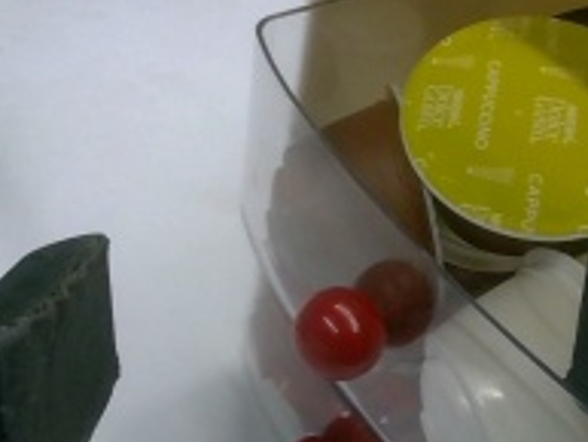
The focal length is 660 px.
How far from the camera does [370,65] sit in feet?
0.569

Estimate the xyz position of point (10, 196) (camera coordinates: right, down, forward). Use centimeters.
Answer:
(-13.2, -1.1, 30.7)

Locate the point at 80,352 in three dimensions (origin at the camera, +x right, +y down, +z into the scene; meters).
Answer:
(-0.026, 0.016, 0.081)

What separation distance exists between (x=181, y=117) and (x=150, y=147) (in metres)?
0.030

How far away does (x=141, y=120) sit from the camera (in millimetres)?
357

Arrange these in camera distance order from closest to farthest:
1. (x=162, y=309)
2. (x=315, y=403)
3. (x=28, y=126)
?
(x=315, y=403) < (x=162, y=309) < (x=28, y=126)

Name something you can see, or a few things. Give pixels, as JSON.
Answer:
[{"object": "yellow-green pod", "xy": [543, 129]}]

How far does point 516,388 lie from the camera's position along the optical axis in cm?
12.5

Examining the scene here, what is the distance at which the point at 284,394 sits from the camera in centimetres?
23.0

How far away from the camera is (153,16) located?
1.394 ft

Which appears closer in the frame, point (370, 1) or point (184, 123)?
point (370, 1)

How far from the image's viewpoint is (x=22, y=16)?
0.402m

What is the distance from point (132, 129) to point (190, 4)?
132mm

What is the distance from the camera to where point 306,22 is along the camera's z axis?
0.505 feet

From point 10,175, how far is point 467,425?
0.255 metres

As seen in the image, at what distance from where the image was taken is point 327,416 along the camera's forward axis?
20.5cm

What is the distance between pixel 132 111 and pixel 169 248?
0.099m

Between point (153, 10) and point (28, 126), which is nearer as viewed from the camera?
point (28, 126)
